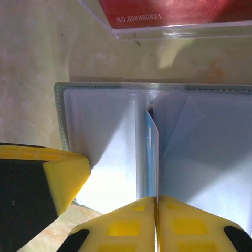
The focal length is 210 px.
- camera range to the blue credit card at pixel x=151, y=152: 122 mm
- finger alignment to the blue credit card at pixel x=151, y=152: left 3 mm, then up 7 mm
